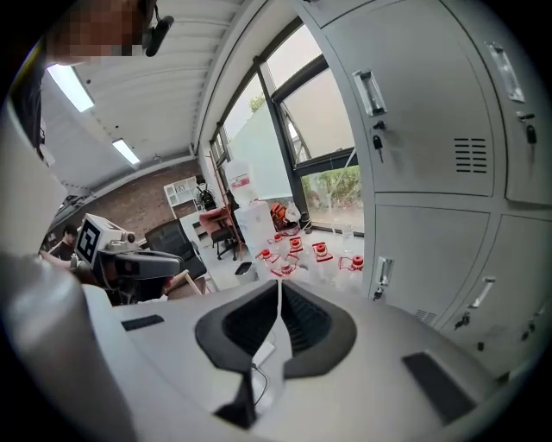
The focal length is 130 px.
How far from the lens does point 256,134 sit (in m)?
1.671

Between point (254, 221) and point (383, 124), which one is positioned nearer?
point (383, 124)

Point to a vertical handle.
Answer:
(370, 92)

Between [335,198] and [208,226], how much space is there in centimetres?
221.6

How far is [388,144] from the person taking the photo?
193mm

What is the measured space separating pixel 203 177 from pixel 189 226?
167.0 cm

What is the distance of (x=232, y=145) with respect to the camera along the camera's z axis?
7.732 feet

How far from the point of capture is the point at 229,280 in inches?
62.62

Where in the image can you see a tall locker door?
(431, 113)

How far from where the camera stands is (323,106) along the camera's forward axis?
2.890 feet

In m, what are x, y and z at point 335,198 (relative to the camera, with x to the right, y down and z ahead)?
(0.551, -0.190, 1.226)

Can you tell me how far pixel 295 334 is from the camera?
79mm

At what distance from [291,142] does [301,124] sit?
20.6cm

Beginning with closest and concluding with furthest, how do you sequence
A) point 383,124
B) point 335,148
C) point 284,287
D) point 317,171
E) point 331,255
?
point 284,287
point 383,124
point 331,255
point 335,148
point 317,171

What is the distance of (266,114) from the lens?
4.493 feet

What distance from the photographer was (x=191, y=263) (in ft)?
4.310

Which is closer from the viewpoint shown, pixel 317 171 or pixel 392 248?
pixel 392 248

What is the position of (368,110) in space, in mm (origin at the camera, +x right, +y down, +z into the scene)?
(183, -220, 189)

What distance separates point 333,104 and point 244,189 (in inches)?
43.45
